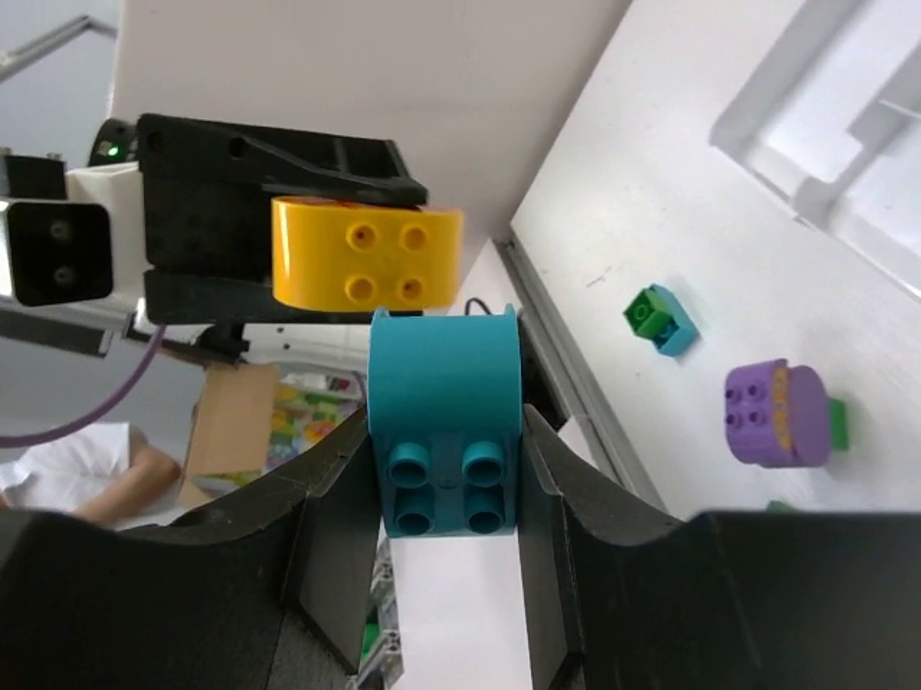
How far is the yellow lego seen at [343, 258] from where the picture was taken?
The depth of the yellow lego seen at [343, 258] is 17.1 cm.
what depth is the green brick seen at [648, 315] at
The green brick seen at [648, 315] lies at roughly 49.2 cm from the camera.
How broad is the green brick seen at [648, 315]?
The span of the green brick seen at [648, 315] from edge to edge is 3.6 cm.
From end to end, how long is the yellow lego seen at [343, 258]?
Lengthwise, the yellow lego seen at [343, 258] comes in at around 5.8 cm.
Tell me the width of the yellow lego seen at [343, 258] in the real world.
Width-wise, the yellow lego seen at [343, 258] comes in at 3.2 cm.
